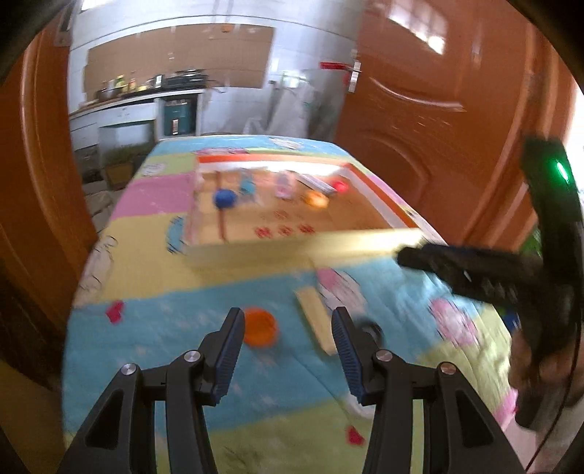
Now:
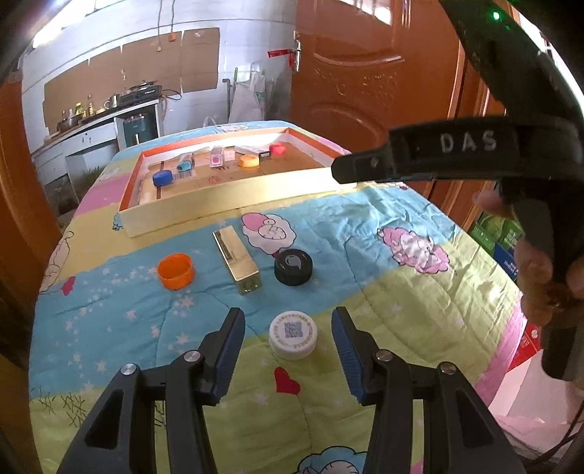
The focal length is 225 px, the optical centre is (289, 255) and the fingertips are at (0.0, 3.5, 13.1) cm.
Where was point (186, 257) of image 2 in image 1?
[270, 317]
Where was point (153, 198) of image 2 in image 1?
[218, 226]
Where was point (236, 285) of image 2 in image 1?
[319, 351]
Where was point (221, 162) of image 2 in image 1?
[288, 194]
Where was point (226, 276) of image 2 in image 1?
[306, 338]
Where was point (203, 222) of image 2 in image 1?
[275, 270]
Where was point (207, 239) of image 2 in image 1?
[284, 293]
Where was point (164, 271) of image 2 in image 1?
[246, 326]
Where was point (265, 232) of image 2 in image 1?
[340, 294]
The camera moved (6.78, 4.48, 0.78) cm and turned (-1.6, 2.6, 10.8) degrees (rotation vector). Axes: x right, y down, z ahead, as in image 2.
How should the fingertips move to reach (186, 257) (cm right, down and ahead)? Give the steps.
In image 1: (270, 317)
Lens distortion: too large to triangulate
Depth: about 16.7 cm
Right of the camera: about -8.3 cm
Down from the camera: about 0.2 cm
From the fingertips = (right, down, depth) - fingertips = (-8.3, 0.2, 16.7) - (0.0, 3.5, 13.1) = (-8.3, -3.3, 3.6) cm
Between the fingers? no
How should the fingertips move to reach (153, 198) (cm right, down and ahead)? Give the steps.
In image 1: (218, 226)
Lens distortion: too large to triangulate
Depth: about 24.1 cm
Right of the camera: about -17.3 cm
Down from the camera: about -7.2 cm
From the fingertips = (right, down, depth) - fingertips = (-17.3, -7.2, 24.1) - (0.0, 3.5, 13.1) = (-17.3, -10.7, 11.0) cm
Between the fingers? no
